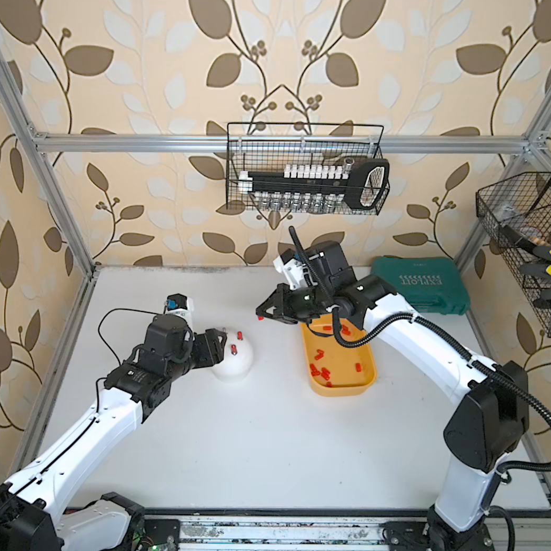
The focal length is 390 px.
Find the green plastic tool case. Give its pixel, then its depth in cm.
(430, 284), 111.9 cm
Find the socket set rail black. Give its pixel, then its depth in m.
(362, 184), 0.855 m
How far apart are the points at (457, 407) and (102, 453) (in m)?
0.465
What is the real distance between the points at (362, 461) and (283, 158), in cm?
73.3
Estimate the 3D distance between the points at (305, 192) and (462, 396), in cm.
55.3
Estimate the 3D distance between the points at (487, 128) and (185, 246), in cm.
84.9
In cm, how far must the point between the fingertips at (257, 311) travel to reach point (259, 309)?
1.4
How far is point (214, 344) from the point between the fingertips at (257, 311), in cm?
13.2
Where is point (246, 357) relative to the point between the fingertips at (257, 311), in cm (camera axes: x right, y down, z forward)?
-2.5, 10.9, 10.3
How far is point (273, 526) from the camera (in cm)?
77.4
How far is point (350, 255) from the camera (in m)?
1.232
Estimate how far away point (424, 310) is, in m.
1.089
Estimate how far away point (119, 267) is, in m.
1.239
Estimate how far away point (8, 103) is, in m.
0.850
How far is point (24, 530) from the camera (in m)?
0.391
